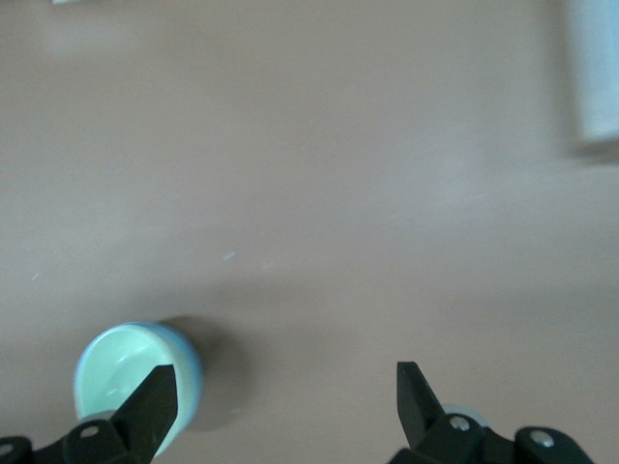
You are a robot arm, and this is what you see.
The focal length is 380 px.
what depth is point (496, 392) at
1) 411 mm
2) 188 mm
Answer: 1
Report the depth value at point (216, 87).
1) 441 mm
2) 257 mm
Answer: 1
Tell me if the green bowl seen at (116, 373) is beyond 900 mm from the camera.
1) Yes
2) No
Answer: 2
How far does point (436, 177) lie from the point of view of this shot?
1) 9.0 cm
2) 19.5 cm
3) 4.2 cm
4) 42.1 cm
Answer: 4
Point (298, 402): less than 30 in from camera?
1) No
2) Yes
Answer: 2
